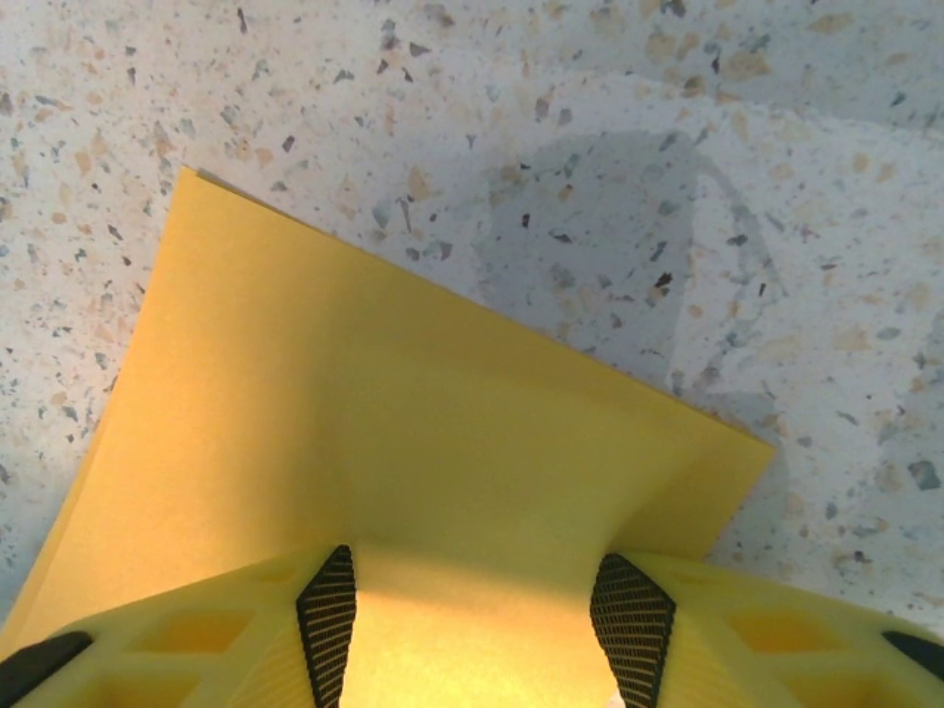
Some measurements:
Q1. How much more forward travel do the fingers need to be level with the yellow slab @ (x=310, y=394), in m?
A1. 0.010 m

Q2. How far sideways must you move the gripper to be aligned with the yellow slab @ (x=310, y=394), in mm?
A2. left: 27 mm

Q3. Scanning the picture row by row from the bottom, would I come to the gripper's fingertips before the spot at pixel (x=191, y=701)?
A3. no

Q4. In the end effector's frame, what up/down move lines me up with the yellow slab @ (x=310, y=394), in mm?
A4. up: 27 mm

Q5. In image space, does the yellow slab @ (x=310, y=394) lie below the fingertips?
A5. no

